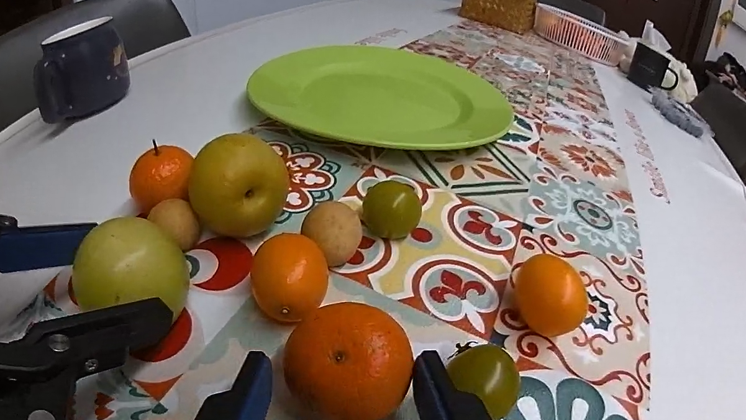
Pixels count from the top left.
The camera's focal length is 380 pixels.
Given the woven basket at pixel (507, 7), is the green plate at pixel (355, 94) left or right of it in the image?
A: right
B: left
B
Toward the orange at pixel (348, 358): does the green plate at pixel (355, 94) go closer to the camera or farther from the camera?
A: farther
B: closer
B
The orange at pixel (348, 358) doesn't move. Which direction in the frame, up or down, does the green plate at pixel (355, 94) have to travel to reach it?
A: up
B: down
B
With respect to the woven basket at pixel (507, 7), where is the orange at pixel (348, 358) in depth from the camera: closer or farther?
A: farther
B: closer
B
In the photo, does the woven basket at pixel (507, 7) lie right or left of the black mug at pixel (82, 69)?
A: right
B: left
A
